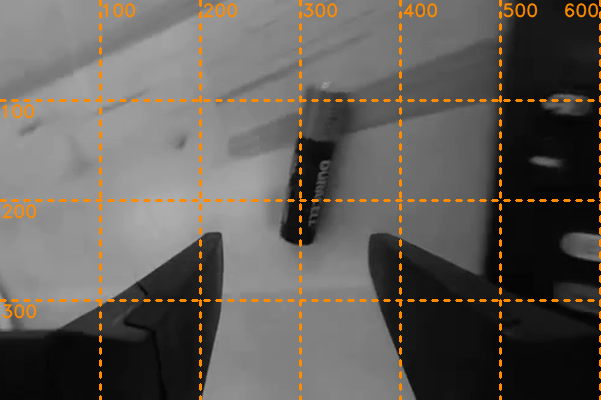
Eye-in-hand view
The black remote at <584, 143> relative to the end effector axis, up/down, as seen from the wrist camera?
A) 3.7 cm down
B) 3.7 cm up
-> B
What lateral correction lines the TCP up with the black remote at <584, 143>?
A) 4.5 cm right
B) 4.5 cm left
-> A
